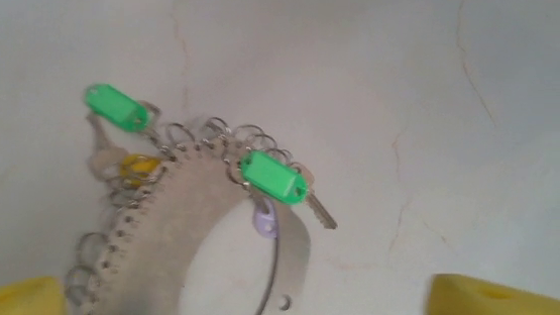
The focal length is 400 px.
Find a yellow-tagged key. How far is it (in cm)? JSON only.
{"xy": [137, 164], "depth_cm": 26.1}
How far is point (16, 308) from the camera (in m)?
0.08
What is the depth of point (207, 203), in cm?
26.0
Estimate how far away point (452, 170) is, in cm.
30.6
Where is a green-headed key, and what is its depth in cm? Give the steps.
Location: (275, 179)
Edge pixels: (241, 159), (306, 196)
Size in the image = √((306 - 241)² + (196 - 159)²) = 75 px
Physical size ≈ 5.0 cm
Distance = focal length × physical size / size in the image = 400 × 5.0 / 75 = 26.7 cm
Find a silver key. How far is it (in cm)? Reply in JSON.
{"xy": [325, 218], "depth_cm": 27.1}
